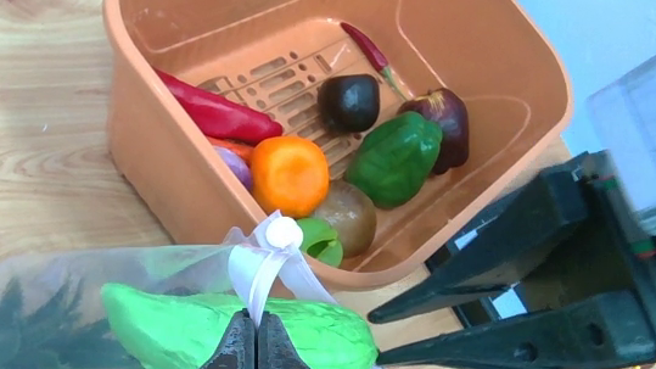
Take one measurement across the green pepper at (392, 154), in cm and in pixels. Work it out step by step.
Real span ≈ 7.0 cm
Edge pixels: (365, 136), (426, 178)
Apparent span = √((426 − 365)² + (178 − 136)²) = 74 px
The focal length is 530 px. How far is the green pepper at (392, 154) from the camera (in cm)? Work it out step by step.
Distance from the camera = focal length × real span / apparent span = 530 × 7.0 / 74 = 50.1 cm
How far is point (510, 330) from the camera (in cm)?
20.5
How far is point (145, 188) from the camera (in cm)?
42.2
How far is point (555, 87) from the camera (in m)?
0.482
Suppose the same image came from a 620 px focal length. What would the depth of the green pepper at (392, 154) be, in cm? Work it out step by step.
Distance from the camera = focal length × real span / apparent span = 620 × 7.0 / 74 = 58.6 cm
